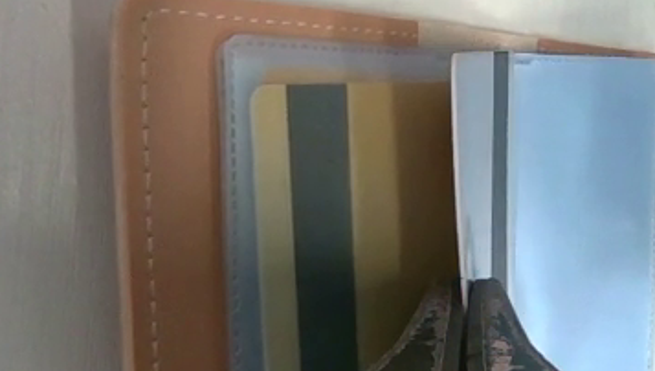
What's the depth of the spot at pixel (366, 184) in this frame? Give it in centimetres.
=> Approximately 14.7 centimetres.
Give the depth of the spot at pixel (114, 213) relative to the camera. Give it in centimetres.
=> Approximately 12.1 centimetres.
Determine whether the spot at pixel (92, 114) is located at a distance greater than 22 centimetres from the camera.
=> No.
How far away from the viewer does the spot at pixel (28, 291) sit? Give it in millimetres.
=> Approximately 115 millimetres.
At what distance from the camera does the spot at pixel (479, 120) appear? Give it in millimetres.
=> Approximately 161 millimetres.
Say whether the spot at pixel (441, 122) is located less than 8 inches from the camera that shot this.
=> Yes.
